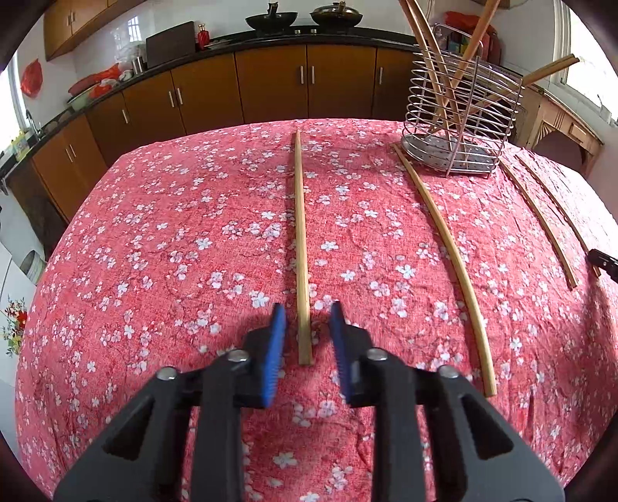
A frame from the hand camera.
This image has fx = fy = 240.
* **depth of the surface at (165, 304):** 13.3 cm
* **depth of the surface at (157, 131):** 113.8 cm
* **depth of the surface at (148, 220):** 18.5 cm
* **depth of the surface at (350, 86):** 108.3 cm
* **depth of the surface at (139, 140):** 115.2 cm
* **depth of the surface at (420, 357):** 11.0 cm
